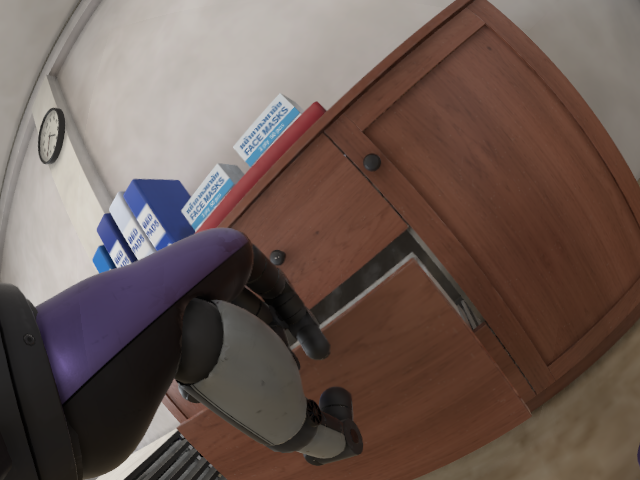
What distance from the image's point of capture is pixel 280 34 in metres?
1.012

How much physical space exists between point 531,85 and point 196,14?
1394mm

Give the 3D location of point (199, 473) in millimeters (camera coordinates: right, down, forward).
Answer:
(-636, 1233, 1226)

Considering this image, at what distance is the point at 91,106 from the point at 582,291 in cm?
228.1

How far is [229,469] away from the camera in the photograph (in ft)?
1.358

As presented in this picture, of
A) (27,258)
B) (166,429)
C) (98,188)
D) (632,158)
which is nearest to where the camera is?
(632,158)

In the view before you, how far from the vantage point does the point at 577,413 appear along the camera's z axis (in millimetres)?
448

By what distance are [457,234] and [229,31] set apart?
1196mm

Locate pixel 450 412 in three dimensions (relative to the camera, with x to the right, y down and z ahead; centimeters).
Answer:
(15.1, 19.9, 29.8)

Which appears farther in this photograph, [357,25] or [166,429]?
[166,429]

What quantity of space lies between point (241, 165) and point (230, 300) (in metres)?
1.022

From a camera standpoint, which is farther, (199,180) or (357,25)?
(199,180)

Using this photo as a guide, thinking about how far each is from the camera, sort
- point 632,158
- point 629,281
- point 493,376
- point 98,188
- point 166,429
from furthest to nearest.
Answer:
point 166,429 → point 98,188 → point 632,158 → point 629,281 → point 493,376

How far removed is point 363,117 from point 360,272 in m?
0.569

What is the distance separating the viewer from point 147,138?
124.7 cm

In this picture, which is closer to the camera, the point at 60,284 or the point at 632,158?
the point at 632,158

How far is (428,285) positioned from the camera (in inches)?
11.37

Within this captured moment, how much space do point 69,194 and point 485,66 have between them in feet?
6.437

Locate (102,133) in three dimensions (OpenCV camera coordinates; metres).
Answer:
(-1.196, -0.586, 1.344)

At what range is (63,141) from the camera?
1334 mm

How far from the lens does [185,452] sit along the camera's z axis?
1358mm

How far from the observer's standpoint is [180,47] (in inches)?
44.92

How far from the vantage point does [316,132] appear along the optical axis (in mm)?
595
